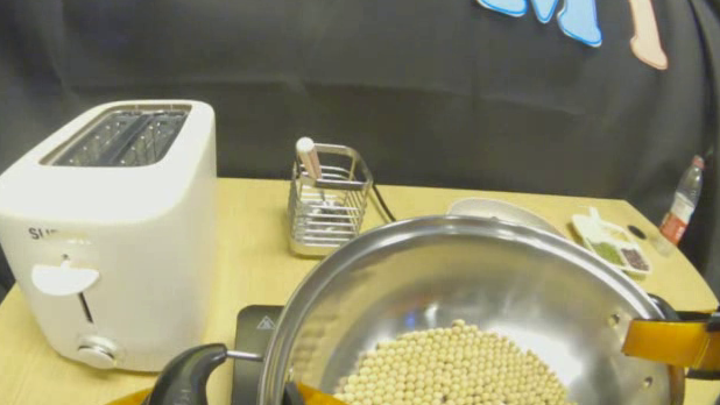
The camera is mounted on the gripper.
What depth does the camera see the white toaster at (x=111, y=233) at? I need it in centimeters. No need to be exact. 15cm
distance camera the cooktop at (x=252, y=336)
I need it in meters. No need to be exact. 0.24m
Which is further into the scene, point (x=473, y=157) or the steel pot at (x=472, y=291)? Point (x=473, y=157)
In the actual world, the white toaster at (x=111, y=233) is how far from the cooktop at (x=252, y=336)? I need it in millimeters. 136mm
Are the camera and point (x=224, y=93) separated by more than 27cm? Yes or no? Yes
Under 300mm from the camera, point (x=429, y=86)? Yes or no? No
